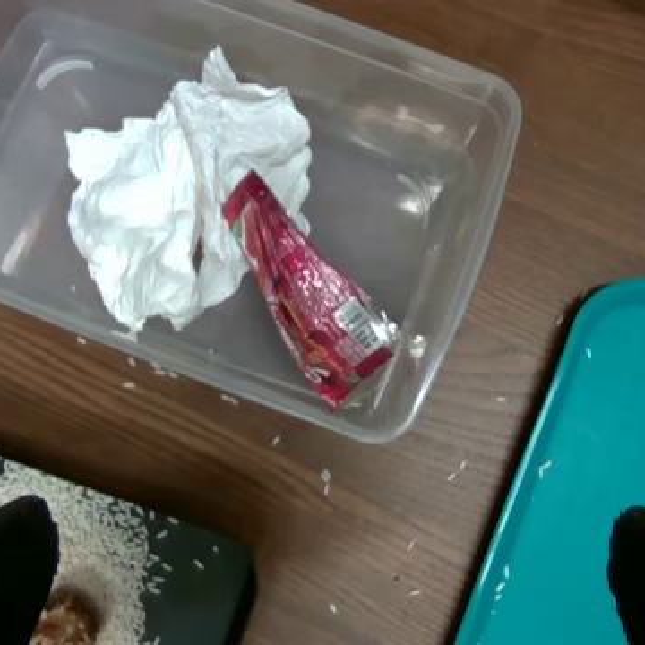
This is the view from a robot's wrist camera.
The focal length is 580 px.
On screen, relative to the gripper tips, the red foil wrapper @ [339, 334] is higher.
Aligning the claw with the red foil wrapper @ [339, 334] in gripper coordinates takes 0.2 centimetres right and 8.4 centimetres down.
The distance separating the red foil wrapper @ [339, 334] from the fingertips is 25.1 centimetres.
